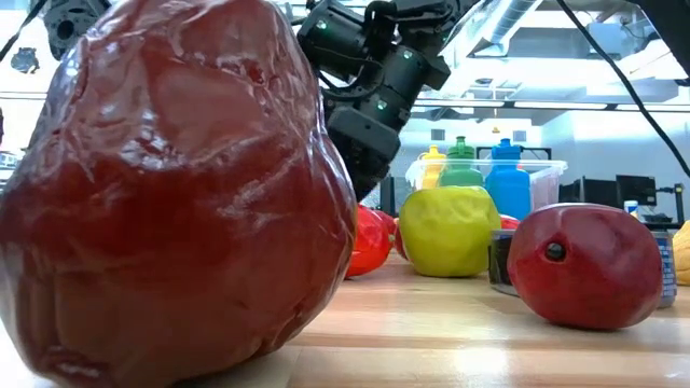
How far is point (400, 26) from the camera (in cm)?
36.7
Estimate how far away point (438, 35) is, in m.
0.344
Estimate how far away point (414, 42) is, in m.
0.364
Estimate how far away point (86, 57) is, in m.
0.325
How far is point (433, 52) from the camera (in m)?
0.382
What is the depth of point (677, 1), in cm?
36.4
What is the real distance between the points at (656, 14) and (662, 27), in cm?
1.6
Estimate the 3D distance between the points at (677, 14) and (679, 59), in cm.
5.0
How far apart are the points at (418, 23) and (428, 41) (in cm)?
2.2
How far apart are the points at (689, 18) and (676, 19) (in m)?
0.012
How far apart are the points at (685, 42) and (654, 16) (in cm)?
4.2
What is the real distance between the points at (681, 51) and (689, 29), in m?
0.024
